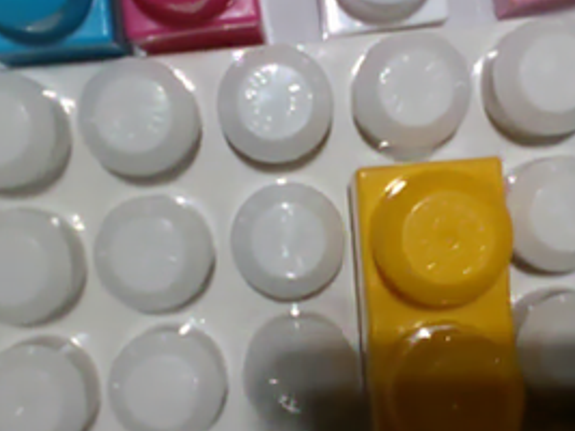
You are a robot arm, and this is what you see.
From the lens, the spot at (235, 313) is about 9.2 inches away.
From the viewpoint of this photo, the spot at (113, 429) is 9.1 inches away.
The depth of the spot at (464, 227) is 7.4 inches.
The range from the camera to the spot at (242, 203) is 9.2 inches.
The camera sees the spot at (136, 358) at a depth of 8.8 inches.
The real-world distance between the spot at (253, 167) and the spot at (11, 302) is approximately 2.5 inches.
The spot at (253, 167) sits 9.2 inches from the camera.
